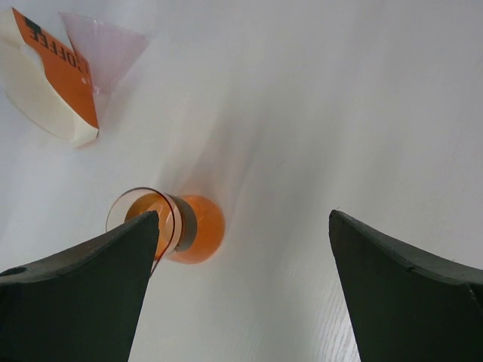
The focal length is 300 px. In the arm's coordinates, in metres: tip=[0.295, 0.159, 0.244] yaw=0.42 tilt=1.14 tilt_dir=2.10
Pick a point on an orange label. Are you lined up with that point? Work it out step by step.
Orange label: pixel (66, 75)
Where the gripper would land if it went straight down: (288, 239)
Error right in the picture ≈ -0.312 m
Error up in the picture ≈ 0.241 m
Picture right, in the arm's axes = (cos(yaw), sin(yaw)) = (cos(0.42), sin(0.42)) = (0.913, 0.408)
Picture up, in the arm's axes = (-sin(yaw), cos(yaw)) = (-0.408, 0.913)
Move = error right × picture right + error up × picture up = -0.312 × (0.913, 0.408) + 0.241 × (-0.408, 0.913) = (-0.383, 0.093) m
Goal = tip + move = (0.295, 0.159) + (-0.383, 0.093) = (-0.088, 0.252) m
Length of the move = √((-0.383)² + 0.093²) = 0.394 m
Lined up (within 0.02 m)? 0.394 ≥ 0.02, so no
